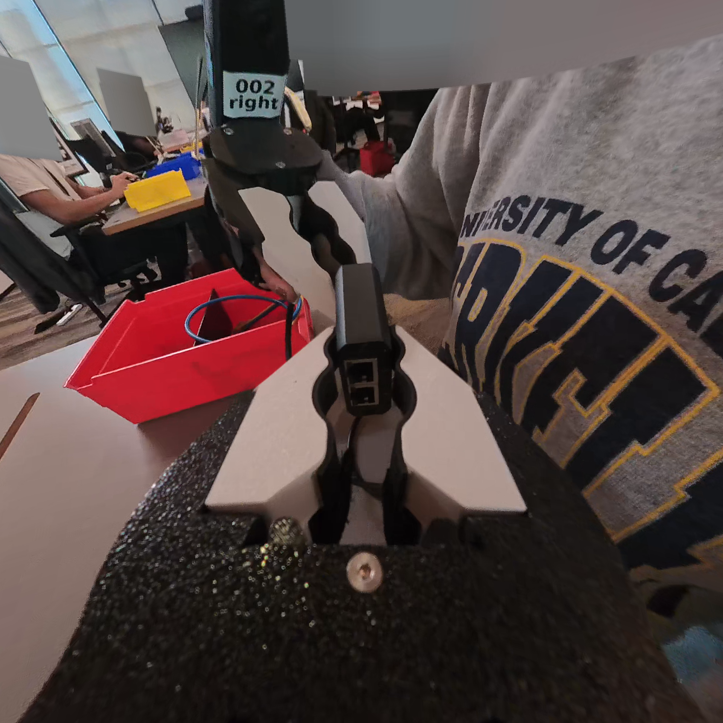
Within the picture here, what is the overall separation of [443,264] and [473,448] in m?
0.356

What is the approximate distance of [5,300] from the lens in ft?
10.341

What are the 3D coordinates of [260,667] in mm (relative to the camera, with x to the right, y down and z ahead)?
(-13, 41, 40)

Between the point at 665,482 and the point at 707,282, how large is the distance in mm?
85

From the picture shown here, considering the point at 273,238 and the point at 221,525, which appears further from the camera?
the point at 273,238

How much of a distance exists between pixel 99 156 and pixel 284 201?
12.386 ft

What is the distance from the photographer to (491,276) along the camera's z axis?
0.222m

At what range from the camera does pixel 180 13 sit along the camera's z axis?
13.696 ft

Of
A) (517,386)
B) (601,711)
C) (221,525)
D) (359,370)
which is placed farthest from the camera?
(517,386)

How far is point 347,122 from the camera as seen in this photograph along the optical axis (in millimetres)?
3868

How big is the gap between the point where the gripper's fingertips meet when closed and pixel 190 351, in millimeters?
296

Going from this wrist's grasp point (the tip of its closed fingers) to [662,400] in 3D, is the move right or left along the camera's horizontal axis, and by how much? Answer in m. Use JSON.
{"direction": "right", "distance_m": 0.130}

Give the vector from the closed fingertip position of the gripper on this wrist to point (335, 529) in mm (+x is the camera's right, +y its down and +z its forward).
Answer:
(-24, 171, 130)

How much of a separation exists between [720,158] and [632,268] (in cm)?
4.4

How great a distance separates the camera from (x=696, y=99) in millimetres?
122

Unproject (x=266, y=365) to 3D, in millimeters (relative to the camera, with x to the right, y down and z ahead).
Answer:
(-130, 5, 418)

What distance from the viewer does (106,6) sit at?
13.506 feet

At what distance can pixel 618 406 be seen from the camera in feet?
0.481

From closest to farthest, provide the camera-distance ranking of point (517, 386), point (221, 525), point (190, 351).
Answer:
point (221, 525) → point (517, 386) → point (190, 351)

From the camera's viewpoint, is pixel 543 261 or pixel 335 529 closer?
pixel 543 261

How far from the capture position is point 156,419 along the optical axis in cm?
44.2

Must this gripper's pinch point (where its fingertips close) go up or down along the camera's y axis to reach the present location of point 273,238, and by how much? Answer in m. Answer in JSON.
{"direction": "up", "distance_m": 0.054}

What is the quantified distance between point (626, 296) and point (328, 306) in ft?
0.479

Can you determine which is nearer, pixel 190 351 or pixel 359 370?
pixel 359 370

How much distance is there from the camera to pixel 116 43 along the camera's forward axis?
14.243 feet

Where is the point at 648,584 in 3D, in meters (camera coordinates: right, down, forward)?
(0.153, 0.119, 0.161)

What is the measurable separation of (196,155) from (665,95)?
2.321 metres
